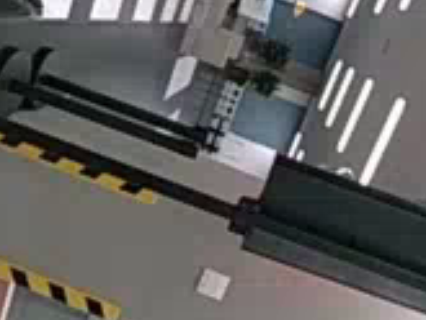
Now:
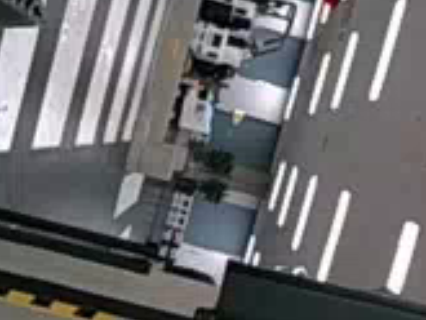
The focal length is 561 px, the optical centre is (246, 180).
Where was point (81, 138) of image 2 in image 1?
[138, 13]
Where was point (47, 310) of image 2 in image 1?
[94, 181]
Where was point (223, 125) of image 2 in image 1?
[283, 15]
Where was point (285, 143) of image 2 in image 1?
[344, 41]
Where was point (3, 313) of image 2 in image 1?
[52, 179]
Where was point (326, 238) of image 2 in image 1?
[373, 144]
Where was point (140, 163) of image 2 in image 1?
[195, 47]
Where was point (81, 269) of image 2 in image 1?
[130, 145]
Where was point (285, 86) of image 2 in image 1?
out of view
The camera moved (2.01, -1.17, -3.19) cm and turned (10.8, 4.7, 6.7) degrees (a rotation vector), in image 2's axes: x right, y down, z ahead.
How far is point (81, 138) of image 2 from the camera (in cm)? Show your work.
Same point in image 1: (138, 13)
Lens distortion: small
Corrected for the turn = (138, 13) rotated by (-10.8, -4.7, -6.7) degrees = (82, 137)
Disparity in x = 82 − 81 = 1 px, too small to triangulate
Depth by eye ≈ 414.9 cm
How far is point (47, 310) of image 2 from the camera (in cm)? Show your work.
Same point in image 1: (94, 181)
Lens distortion: small
Corrected for the turn = (94, 181) rotated by (-10.8, -4.7, -6.7) degrees = (47, 311)
Disparity in y = 311 − 310 = 1 px, too small to triangulate
Depth by eye ≈ 232.5 cm
